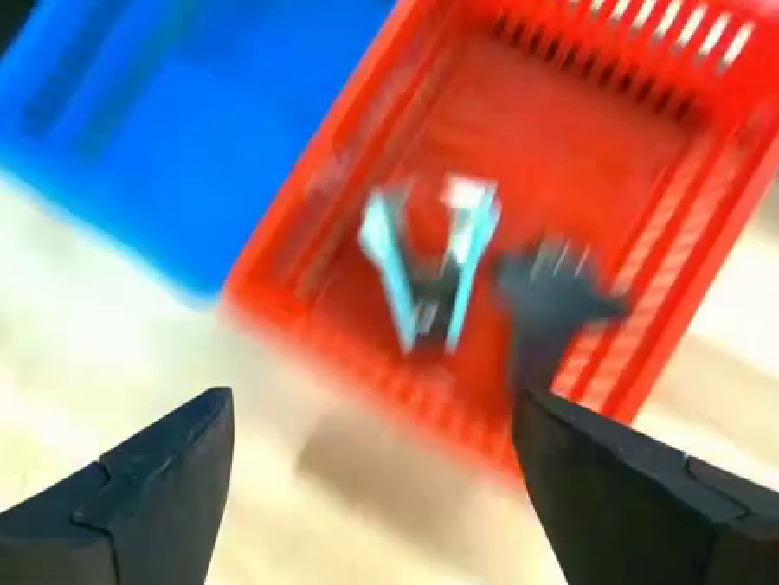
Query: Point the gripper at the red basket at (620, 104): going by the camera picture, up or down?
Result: up
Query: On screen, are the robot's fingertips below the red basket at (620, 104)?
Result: yes
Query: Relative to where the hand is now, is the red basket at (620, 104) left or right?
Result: right
